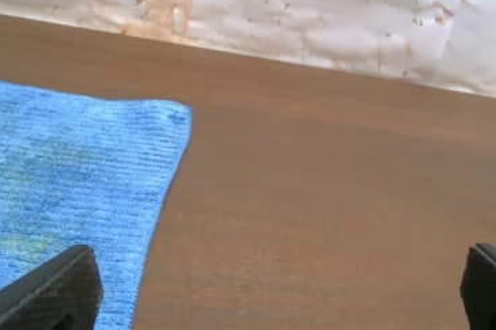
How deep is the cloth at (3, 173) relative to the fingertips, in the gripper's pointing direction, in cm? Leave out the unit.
18.6

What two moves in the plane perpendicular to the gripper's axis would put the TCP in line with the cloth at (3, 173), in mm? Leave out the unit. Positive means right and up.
-211, -114

